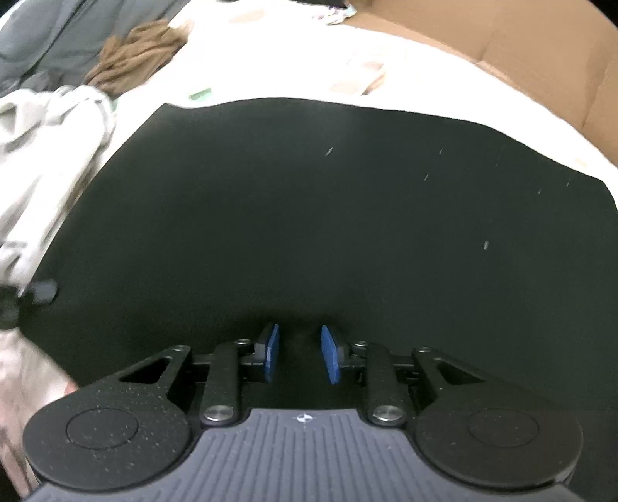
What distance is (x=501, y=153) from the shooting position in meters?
0.211

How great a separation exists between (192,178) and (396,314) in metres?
0.205

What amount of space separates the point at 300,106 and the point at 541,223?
25.0 centimetres

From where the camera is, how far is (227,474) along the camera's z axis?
1.55 inches

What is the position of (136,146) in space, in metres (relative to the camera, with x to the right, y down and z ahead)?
(-0.201, -0.136, 0.273)

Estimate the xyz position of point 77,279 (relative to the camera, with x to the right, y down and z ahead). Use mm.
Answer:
(-229, 16, 218)

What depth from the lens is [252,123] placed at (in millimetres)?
257

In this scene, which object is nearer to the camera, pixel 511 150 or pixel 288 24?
pixel 511 150

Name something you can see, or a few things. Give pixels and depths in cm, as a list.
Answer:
- cream sheet (270, 77): 32.3 cm

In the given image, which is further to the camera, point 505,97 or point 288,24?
point 288,24

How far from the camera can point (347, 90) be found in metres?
0.285

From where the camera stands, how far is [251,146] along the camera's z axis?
24.4 cm

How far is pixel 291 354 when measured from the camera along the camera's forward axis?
16.0 cm

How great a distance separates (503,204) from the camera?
0.195m

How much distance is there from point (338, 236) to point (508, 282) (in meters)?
0.131

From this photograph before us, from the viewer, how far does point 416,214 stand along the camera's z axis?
0.658 feet

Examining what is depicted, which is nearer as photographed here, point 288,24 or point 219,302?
point 219,302

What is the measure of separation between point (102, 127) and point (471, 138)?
465mm
